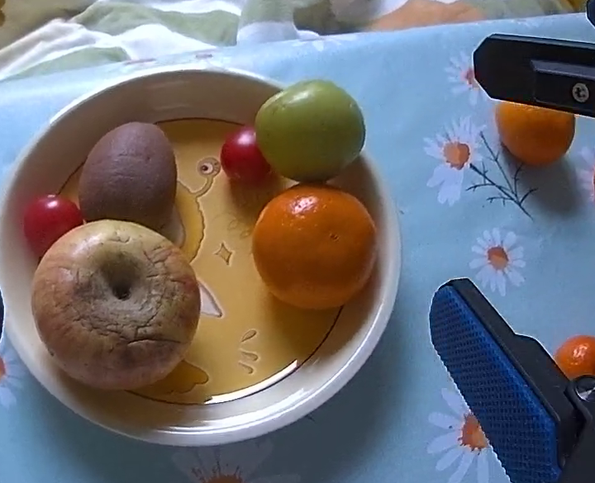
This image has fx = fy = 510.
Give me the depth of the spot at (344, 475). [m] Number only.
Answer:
0.233
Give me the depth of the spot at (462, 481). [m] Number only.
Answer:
0.238
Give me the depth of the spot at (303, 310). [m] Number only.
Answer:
0.256
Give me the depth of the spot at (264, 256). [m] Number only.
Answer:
0.227
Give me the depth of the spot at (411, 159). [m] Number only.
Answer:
0.312
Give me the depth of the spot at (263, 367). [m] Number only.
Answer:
0.242
